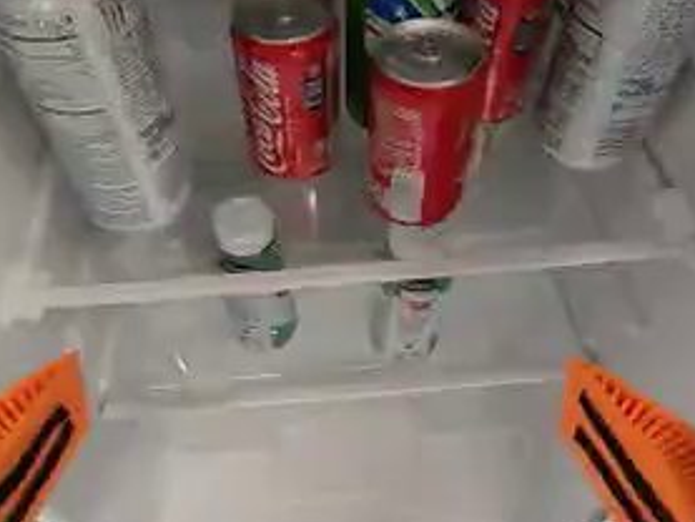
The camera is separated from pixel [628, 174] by 15.3in.
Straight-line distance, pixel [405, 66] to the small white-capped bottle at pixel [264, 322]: 9.7in.
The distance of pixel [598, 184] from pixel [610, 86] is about 3.2in.
